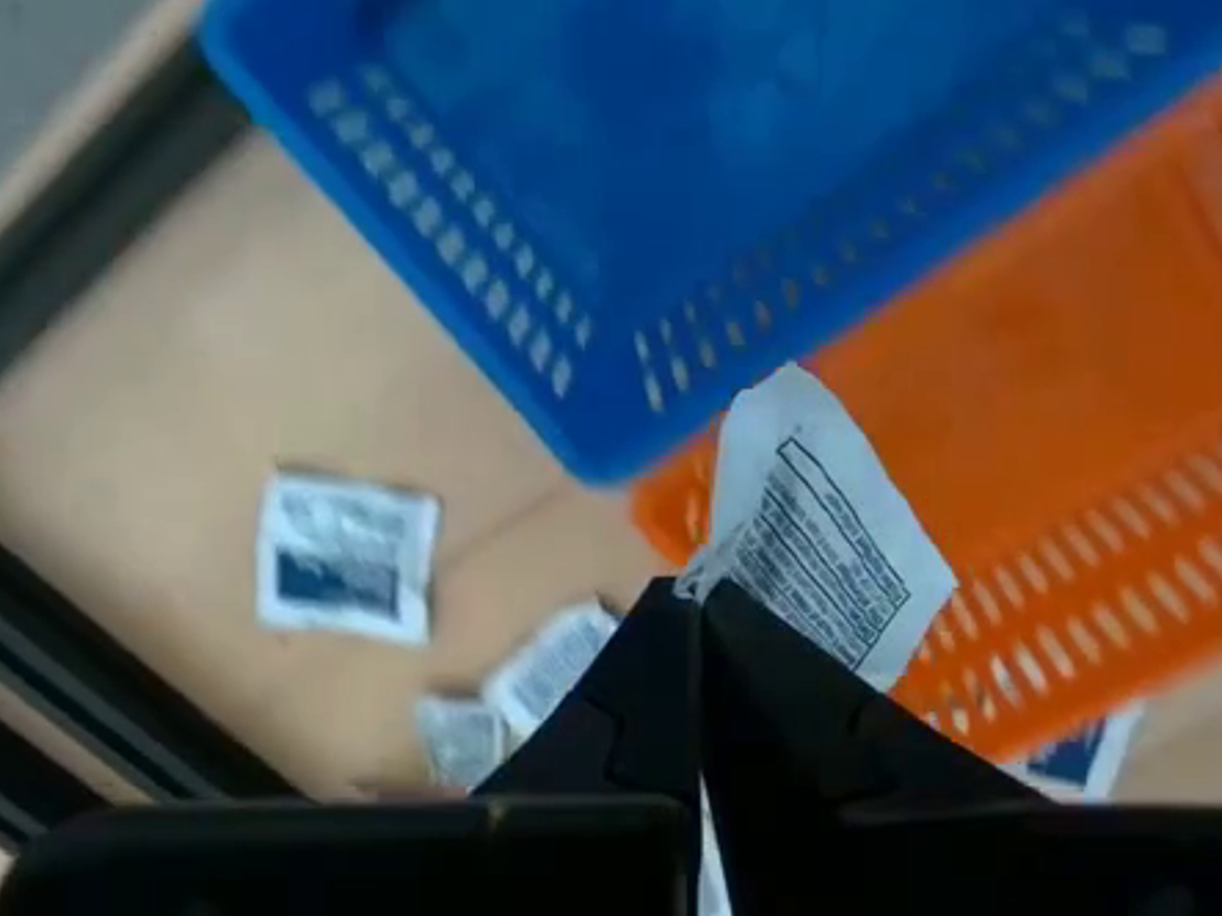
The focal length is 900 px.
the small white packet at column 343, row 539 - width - 48 millimetres
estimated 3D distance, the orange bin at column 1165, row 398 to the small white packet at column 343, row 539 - 217 millimetres
